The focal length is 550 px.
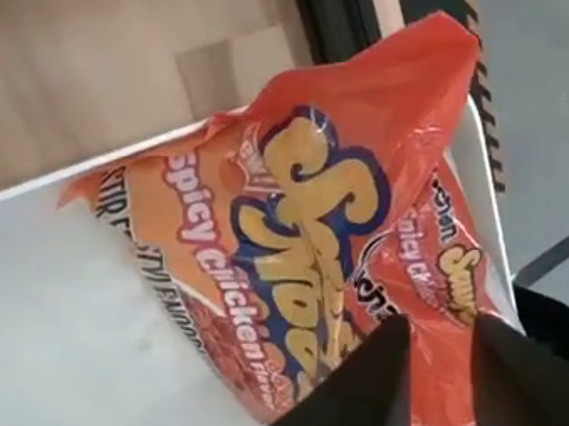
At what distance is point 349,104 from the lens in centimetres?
10.7

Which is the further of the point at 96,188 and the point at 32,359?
the point at 32,359

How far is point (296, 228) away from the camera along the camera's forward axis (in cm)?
12.2

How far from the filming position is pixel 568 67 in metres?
1.341

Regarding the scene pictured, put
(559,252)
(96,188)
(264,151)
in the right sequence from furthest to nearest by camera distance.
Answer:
(559,252)
(96,188)
(264,151)

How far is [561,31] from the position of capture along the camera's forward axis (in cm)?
131.3

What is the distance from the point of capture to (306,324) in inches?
5.23

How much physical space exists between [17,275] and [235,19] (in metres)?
0.106

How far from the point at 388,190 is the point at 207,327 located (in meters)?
0.076

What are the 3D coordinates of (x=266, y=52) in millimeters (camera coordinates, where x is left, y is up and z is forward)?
(5, 56, 201)

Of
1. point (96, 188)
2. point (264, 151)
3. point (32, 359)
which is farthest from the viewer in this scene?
point (32, 359)

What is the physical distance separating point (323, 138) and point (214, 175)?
33mm

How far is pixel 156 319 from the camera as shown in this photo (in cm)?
19.1

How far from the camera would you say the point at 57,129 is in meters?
0.179

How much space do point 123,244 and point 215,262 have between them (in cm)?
5.3

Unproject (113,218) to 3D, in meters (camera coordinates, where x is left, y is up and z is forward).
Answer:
(0.044, -0.002, 0.157)

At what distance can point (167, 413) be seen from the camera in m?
0.196

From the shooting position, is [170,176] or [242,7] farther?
[242,7]

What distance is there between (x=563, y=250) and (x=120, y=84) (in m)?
1.521

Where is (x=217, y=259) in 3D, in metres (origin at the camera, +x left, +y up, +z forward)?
(0.016, -0.012, 0.141)

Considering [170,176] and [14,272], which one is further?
[14,272]

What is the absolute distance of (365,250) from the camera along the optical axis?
110mm
